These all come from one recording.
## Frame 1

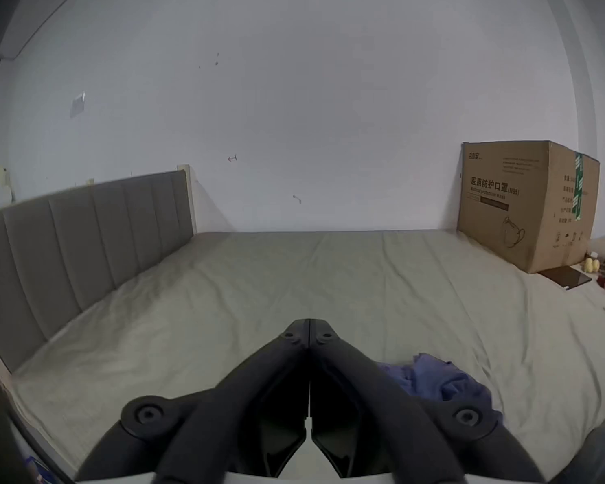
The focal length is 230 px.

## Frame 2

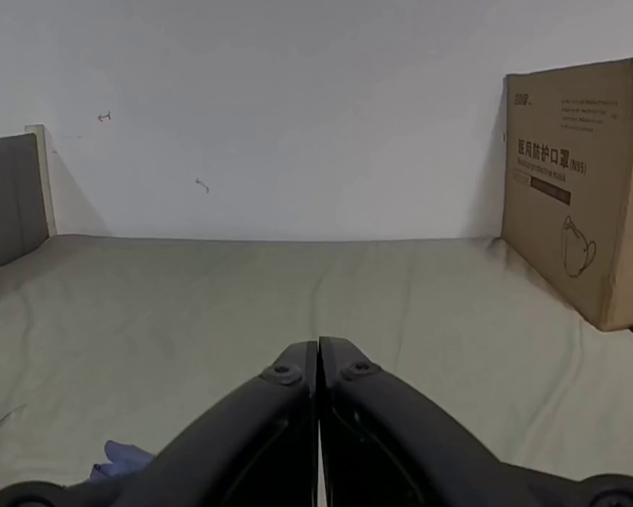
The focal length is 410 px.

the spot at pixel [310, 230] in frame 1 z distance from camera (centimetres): 120.4
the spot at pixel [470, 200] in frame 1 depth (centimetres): 98.8
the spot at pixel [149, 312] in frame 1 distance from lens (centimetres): 51.4
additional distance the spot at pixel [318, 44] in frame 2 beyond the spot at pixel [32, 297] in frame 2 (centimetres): 23.6
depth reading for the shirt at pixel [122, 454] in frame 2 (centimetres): 43.9
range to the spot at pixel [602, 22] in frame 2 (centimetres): 95.6
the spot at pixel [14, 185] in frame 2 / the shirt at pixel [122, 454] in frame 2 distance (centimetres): 101.1
